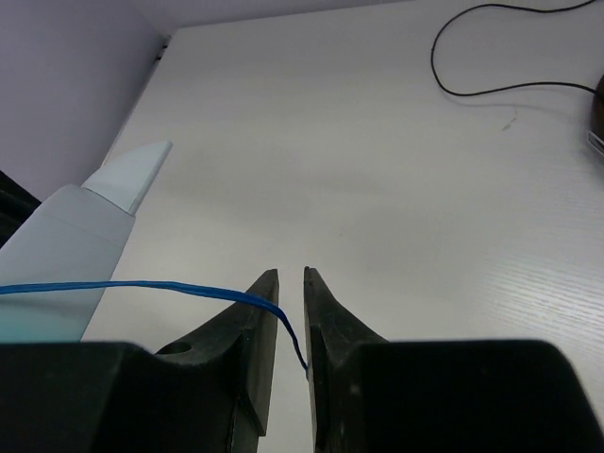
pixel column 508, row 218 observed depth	34.3 centimetres
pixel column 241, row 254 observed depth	46.6 centimetres
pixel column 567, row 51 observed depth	37.6 centimetres
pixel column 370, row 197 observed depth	41.5 centimetres
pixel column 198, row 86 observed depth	64.4 centimetres
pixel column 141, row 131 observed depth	67.0 centimetres
